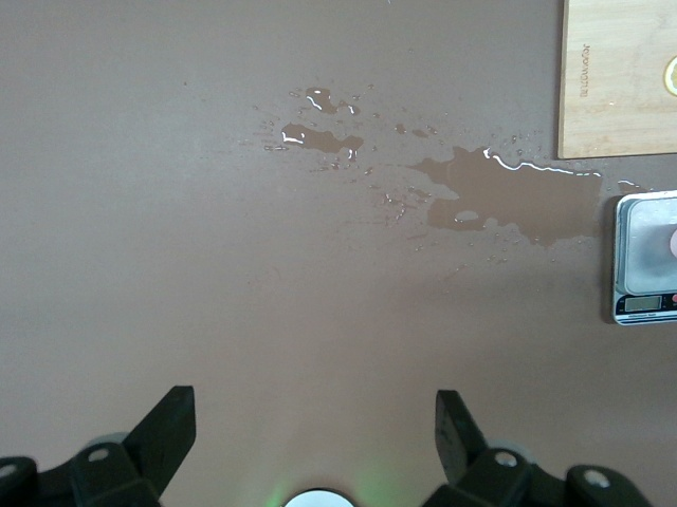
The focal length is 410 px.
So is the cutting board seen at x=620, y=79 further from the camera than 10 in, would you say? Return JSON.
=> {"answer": true}
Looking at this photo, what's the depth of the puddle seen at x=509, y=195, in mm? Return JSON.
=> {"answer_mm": 622}
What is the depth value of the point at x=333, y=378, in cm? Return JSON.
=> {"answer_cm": 68.3}
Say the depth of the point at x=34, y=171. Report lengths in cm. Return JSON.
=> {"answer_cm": 62.2}
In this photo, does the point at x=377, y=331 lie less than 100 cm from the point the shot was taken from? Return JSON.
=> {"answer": true}
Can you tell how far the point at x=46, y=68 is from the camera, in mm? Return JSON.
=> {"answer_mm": 593}
